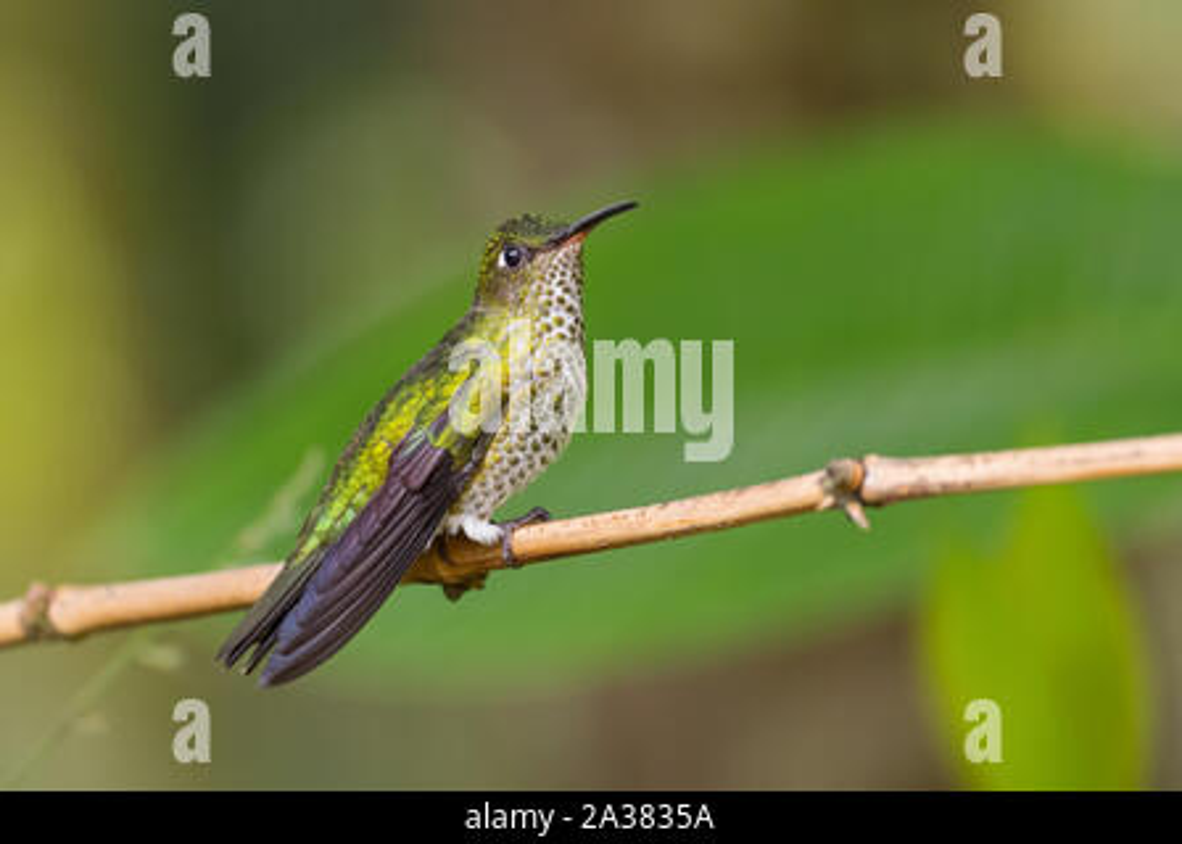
What's the spatial distance between the perching hummingbird located at 439,447 and the spot at pixel 959,650? Use metres. Just the number. 0.083
How far away does the spot at pixel 1061,354 sit from the point where this was shot? Use metres. Just the number. 0.468
Report the point-to-point distance between the spot at pixel 441,378 and the spot at pixel 1061,354. Use metres. Just the number. 0.159
What's the range from the camera to the spot at pixel 959,650? Use metres. Just the number. 0.327
